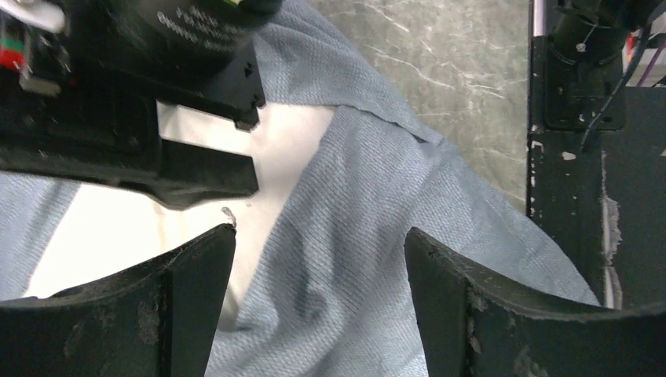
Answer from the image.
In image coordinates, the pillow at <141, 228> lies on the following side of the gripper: left.
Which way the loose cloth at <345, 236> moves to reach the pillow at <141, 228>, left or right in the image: left.
